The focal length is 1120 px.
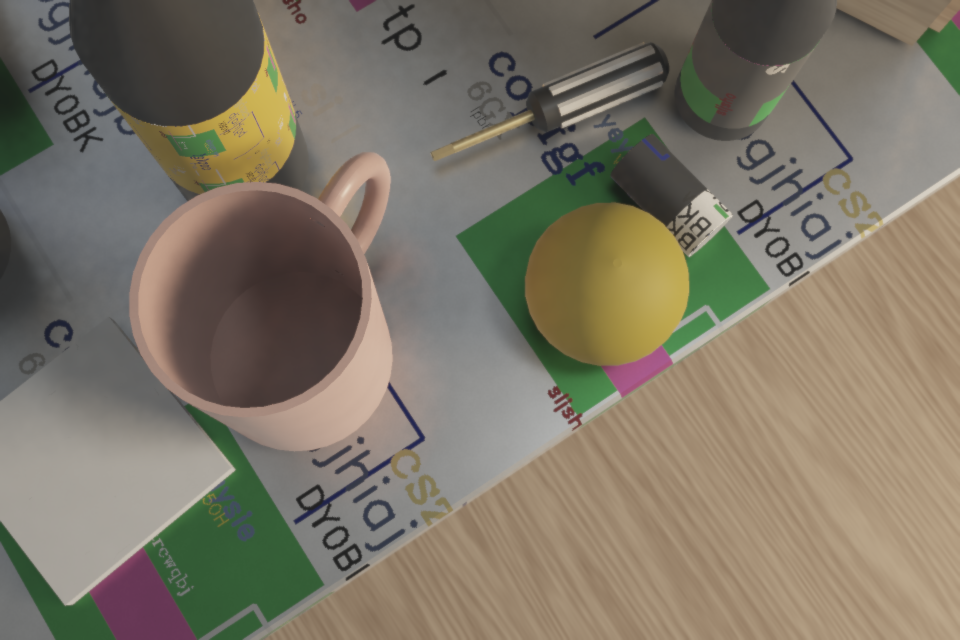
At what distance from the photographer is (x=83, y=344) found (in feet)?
1.553

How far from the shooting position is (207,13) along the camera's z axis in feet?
1.131

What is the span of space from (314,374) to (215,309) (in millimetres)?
50

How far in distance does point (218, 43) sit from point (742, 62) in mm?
202

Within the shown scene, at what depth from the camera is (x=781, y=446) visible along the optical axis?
4.530ft

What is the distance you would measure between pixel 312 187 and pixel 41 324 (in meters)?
0.131

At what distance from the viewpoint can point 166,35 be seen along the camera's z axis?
33.9 cm

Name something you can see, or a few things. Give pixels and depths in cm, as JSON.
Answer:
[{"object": "tile", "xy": [98, 461], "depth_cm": 46.3}, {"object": "mug", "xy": [269, 307], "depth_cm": 48.3}]

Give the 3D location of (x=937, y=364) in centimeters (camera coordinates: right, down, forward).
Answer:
(57.6, 5.6, 140.6)

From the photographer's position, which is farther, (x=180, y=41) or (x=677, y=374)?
(x=677, y=374)

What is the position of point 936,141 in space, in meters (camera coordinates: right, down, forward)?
(0.208, -0.081, 0.509)

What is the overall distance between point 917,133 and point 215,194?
320 millimetres

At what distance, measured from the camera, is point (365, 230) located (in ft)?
1.513

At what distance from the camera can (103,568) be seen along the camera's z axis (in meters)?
0.454

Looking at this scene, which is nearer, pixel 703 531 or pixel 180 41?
pixel 180 41

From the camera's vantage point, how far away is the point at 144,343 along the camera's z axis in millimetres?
368

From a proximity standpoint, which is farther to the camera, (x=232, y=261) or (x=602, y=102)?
(x=602, y=102)

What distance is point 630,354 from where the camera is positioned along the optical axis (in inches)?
17.40
